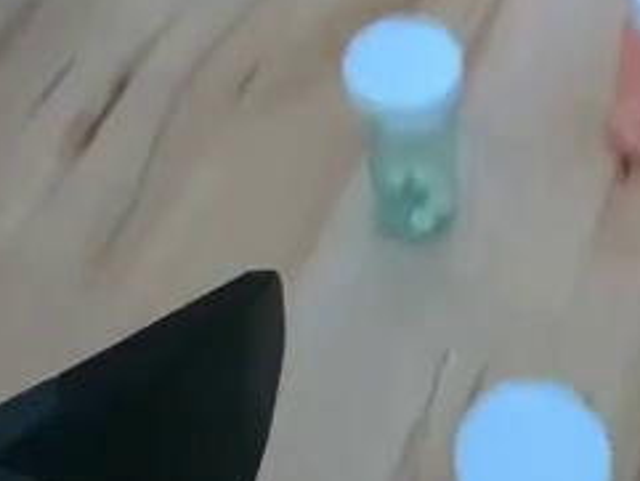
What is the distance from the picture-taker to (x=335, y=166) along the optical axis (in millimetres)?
251

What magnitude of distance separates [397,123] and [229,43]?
112 millimetres

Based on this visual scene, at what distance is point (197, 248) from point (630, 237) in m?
0.119

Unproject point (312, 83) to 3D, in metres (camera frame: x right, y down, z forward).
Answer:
(-0.002, -0.049, 0.267)

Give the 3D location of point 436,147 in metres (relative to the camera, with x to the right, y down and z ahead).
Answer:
(0.028, -0.022, 0.200)

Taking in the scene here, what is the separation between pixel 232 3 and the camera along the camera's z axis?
288 mm

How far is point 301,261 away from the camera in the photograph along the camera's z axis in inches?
9.37

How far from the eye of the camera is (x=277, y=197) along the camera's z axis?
0.249 meters

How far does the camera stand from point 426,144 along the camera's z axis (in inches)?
7.70

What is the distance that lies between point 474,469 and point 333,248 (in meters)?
0.103

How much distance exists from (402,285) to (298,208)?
1.50 inches

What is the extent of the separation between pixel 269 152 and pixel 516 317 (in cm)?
8.7

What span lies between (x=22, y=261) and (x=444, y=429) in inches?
4.88

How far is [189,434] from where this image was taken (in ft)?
0.276

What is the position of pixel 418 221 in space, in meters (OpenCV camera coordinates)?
(0.027, -0.005, 0.231)

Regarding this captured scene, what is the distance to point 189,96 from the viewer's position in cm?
27.1

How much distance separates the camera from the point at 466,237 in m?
0.234

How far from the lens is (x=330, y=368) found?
223 millimetres
